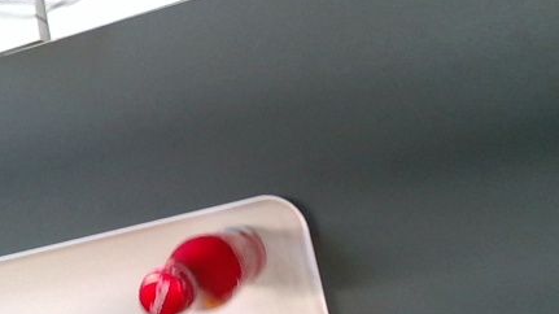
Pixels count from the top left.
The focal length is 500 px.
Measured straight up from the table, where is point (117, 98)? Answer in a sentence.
Its height is 0.0 cm.

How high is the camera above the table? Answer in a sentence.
The camera is at 44.2 cm.

